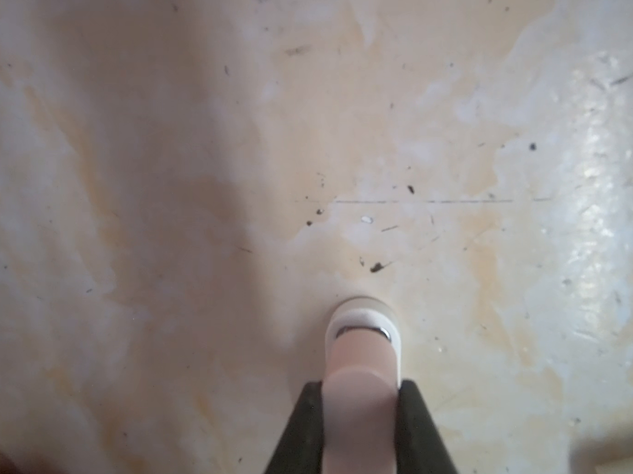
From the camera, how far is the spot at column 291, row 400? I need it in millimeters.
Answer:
137 mm
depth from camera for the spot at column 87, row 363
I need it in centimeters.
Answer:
15.9 cm
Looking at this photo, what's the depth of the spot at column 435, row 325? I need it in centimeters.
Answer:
11.0 cm
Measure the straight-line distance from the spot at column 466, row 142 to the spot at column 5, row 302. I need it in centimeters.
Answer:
20.1 cm
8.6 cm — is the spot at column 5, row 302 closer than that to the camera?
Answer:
no
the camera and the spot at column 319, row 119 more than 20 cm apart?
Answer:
no
